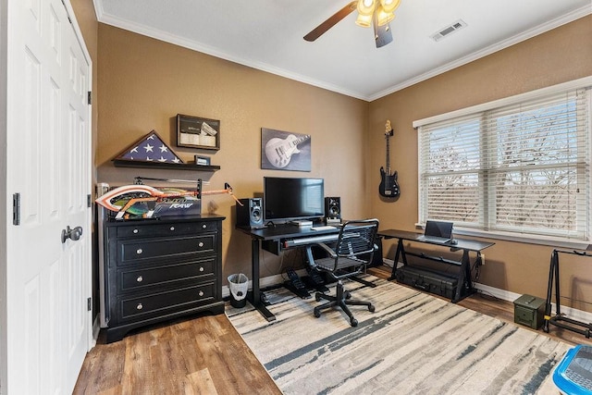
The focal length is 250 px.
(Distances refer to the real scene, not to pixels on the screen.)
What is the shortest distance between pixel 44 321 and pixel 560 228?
3777mm

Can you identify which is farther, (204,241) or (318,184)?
(318,184)

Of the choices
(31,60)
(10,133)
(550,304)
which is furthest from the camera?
(550,304)

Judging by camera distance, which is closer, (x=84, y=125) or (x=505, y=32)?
(x=84, y=125)

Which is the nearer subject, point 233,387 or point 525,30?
point 233,387

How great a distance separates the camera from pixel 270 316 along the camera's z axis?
2340 mm

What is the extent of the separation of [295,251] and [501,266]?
7.65 feet

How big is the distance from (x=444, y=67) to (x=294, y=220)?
2.67 m

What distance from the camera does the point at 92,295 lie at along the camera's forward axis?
188cm

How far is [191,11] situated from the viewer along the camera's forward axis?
2203 mm

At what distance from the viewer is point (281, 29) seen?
2.43m

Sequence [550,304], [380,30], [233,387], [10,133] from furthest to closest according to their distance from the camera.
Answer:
[550,304] > [380,30] > [233,387] > [10,133]

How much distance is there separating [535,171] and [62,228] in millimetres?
3769

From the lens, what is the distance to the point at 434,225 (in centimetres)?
308

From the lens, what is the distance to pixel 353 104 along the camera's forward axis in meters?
4.02

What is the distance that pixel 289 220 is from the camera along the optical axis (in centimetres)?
309

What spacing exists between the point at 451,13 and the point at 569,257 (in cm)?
245

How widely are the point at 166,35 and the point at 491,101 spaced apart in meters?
3.48

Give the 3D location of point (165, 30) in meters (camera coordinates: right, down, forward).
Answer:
(-1.27, -1.63, 2.47)

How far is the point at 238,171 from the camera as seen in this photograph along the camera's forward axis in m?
2.97

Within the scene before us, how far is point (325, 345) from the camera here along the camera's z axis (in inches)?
76.4

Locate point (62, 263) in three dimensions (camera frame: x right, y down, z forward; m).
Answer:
(-1.15, 0.32, 1.25)

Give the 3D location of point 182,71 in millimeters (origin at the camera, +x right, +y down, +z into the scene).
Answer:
(-1175, -1305, 2633)
